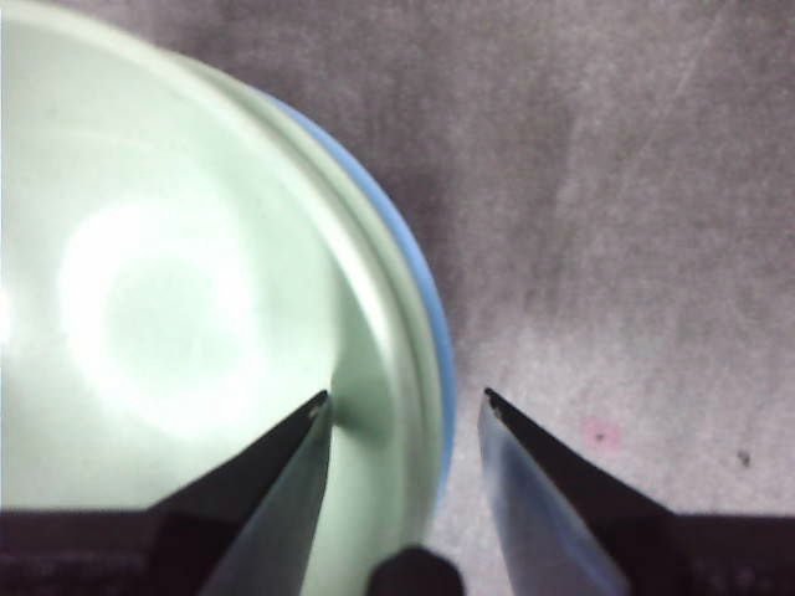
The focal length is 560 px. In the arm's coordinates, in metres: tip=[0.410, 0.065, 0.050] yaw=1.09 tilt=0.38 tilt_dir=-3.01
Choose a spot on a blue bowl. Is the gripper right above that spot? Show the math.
Blue bowl: at (424, 287)
Going straight down, the gripper lands at: (406, 404)
Offset right in the image ≈ 0.008 m
Offset up in the image ≈ 0.029 m
Image right, in the arm's axes = (cos(yaw), sin(yaw)) = (cos(1.09), sin(1.09)) = (0.462, 0.887)
Image up, in the arm's axes = (-sin(yaw), cos(yaw)) = (-0.887, 0.462)
Move = offset right × image right + offset up × image up = 0.008 × (0.462, 0.887) + 0.029 × (-0.887, 0.462) = (-0.022, 0.020) m
Target = tip + move = (0.410, 0.065) + (-0.022, 0.020) = (0.388, 0.085) m
Distance to move = √((-0.022)² + 0.020²) = 0.030 m
Lined up (within 0.02 m)? 0.030 ≥ 0.02, so no
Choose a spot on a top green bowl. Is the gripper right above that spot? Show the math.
Top green bowl: at (160, 298)
Going straight down, the gripper lands at: (406, 404)
Offset right in the image ≈ -0.060 m
Offset up in the image ≈ 0.024 m
Image right, in the arm's axes = (cos(yaw), sin(yaw)) = (cos(1.09), sin(1.09)) = (0.462, 0.887)
Image up, in the arm's axes = (-sin(yaw), cos(yaw)) = (-0.887, 0.462)
Move = offset right × image right + offset up × image up = -0.060 × (0.462, 0.887) + 0.024 × (-0.887, 0.462) = (-0.049, -0.042) m
Target = tip + move = (0.410, 0.065) + (-0.049, -0.042) = (0.361, 0.023) m
Distance to move = √((-0.049)² + (-0.042)²) = 0.065 m
Lined up (within 0.02 m)? 0.065 ≥ 0.02, so no
